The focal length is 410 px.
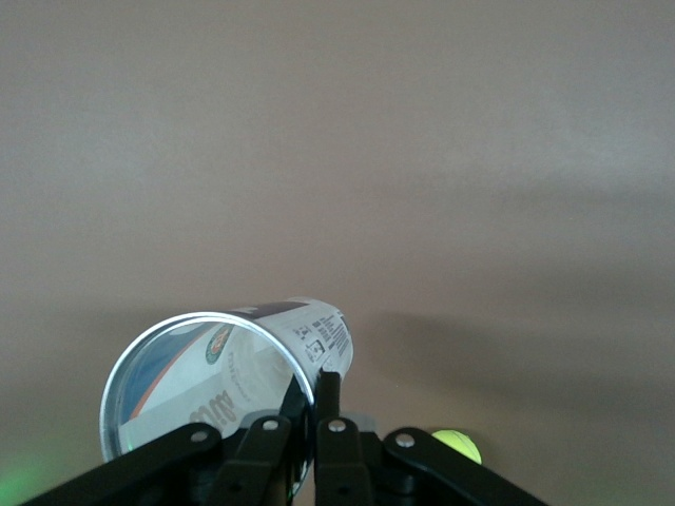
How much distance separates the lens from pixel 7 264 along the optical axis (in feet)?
1.681

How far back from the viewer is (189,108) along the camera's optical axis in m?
0.481

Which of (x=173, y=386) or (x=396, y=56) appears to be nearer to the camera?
(x=173, y=386)

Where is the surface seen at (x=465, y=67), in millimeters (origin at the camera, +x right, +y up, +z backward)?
(140, 213, -455)

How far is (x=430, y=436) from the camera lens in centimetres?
11.3

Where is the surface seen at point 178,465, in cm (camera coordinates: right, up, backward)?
(-4.0, -5.2, -10.1)

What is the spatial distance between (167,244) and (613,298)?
1.725 ft

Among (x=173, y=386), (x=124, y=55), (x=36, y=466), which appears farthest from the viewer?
(x=36, y=466)

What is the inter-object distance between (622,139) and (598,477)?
0.390m

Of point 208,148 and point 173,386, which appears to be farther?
point 208,148

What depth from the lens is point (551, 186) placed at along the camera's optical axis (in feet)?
1.503

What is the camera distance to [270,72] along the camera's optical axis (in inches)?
18.55

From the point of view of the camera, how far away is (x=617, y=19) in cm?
44.1

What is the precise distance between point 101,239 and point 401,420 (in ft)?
1.400

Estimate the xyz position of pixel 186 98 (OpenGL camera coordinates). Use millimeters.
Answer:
(-183, 188, -480)

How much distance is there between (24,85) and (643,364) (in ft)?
2.637

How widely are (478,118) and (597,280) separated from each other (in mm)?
229

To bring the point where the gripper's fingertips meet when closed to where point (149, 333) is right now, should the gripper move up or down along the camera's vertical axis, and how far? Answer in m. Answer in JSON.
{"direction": "up", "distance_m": 0.033}

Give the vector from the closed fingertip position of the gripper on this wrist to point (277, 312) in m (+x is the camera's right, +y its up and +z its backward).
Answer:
(-0.018, 0.038, -0.017)

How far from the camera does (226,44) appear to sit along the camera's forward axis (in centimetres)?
47.3

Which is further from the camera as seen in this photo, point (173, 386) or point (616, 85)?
point (616, 85)

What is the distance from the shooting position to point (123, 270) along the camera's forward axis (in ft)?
1.644

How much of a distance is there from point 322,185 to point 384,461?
15.48 inches

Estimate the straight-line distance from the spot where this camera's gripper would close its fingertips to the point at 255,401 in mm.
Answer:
64

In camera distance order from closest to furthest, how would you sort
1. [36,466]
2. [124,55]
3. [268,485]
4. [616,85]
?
[268,485] < [616,85] < [124,55] < [36,466]

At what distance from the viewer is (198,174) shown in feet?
1.594

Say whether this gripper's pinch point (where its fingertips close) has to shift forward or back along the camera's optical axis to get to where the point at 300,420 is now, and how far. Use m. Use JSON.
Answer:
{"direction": "back", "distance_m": 0.035}
